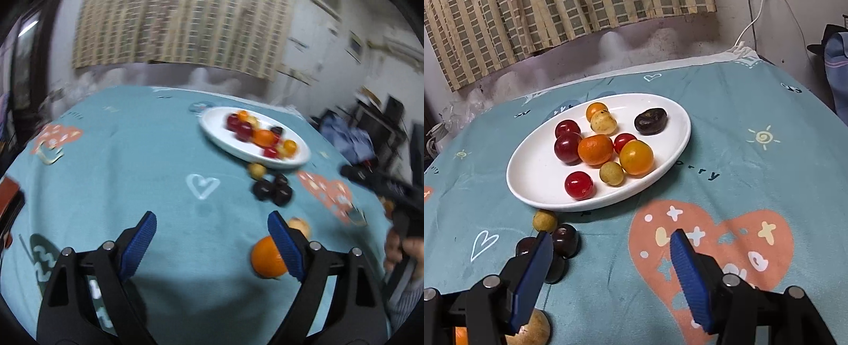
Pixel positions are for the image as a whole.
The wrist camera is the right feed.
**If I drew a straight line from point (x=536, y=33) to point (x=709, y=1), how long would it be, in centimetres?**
72 centimetres

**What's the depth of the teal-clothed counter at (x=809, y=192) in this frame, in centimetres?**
19 centimetres

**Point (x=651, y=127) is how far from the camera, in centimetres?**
32 centimetres

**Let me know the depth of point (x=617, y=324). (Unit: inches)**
6 inches

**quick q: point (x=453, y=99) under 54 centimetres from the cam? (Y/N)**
N

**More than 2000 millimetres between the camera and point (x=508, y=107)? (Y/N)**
N

